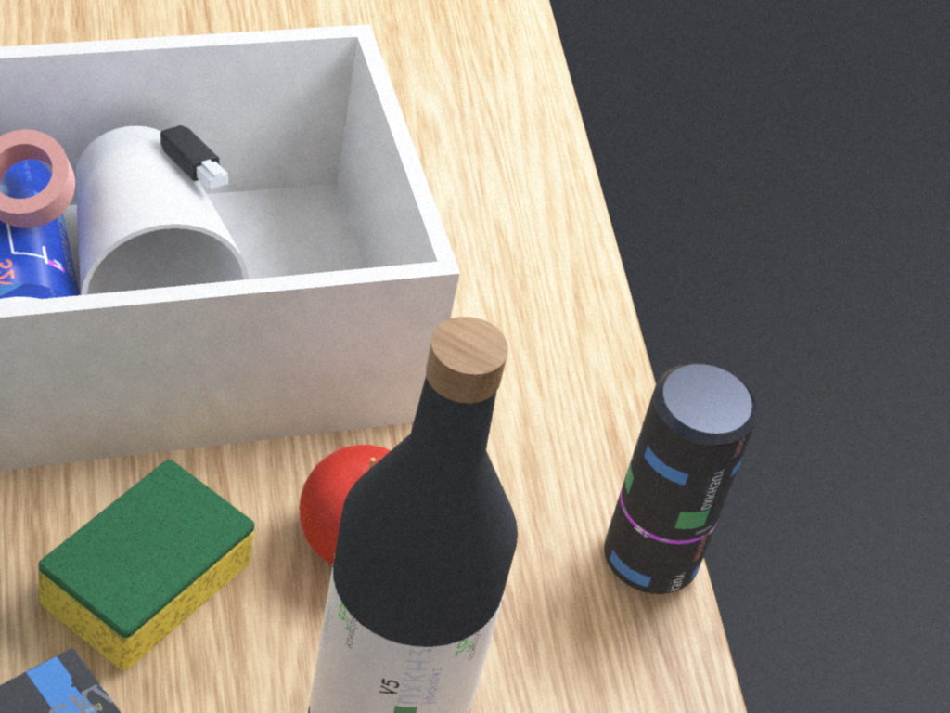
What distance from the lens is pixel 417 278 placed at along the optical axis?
3.537 ft

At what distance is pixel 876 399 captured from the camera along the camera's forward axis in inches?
96.13

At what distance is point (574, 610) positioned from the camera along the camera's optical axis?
1100mm

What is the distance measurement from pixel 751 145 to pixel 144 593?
181.0cm

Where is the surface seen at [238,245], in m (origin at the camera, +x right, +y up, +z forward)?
(-0.140, 0.066, 1.236)

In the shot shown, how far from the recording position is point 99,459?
1.12 meters

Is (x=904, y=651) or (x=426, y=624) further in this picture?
(x=904, y=651)

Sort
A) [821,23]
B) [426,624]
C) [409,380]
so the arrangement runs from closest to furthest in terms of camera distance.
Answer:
[426,624] → [409,380] → [821,23]

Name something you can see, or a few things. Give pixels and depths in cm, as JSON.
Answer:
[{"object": "sponge", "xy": [145, 563], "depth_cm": 103.5}, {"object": "cup", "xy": [139, 202], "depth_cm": 111.3}]

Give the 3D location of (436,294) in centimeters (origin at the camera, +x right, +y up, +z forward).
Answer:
(-2.0, 3.2, 109.2)

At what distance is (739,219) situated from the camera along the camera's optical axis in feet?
8.57

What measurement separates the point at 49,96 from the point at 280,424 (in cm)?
22.8

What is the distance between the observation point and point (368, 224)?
4.000ft

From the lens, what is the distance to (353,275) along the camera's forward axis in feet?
3.51

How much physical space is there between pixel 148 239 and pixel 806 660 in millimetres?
1172

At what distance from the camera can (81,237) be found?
1.13 meters

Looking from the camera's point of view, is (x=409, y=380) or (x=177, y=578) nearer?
(x=177, y=578)

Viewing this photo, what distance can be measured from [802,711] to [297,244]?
1081mm
